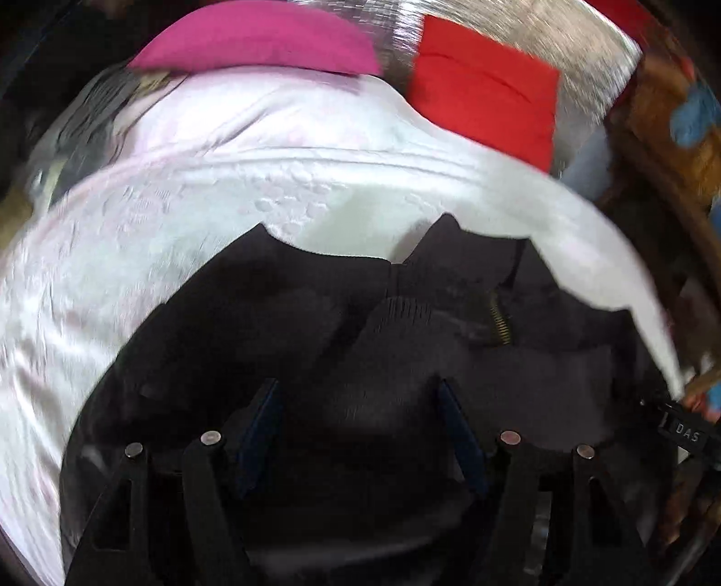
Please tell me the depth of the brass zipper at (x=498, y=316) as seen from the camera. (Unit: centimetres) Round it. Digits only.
17
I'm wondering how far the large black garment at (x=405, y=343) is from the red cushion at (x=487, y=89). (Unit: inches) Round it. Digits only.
25
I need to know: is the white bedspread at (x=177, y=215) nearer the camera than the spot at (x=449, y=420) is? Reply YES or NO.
NO
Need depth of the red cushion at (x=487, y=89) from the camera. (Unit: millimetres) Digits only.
445
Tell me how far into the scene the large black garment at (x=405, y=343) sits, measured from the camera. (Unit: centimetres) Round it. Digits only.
13
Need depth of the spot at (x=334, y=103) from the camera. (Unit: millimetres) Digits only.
297
